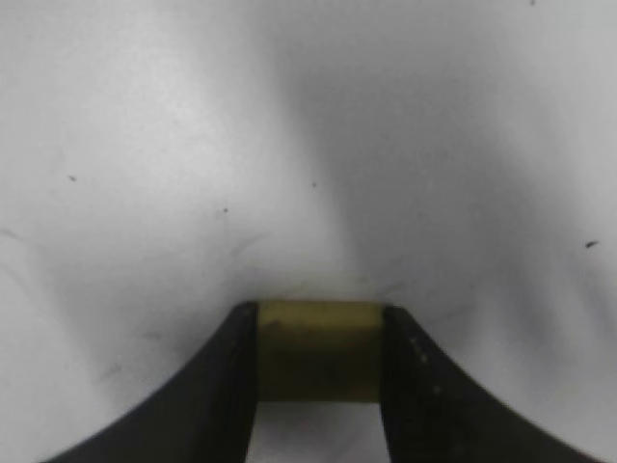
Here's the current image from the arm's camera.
Distance from camera to the small olive-yellow eraser at (318, 352): does it exceed 9 cm?
=> Yep
What's the depth to pixel (506, 140)?
=> Maybe 11.4 cm.
distance from camera to the white desk at (193, 144)?
=> About 11.2 cm.
distance camera pixel (564, 221)
=> 12.0 cm, roughly.
Where along the depth axis is pixel (262, 195), counting from the camera?
=> Roughly 11.6 cm.
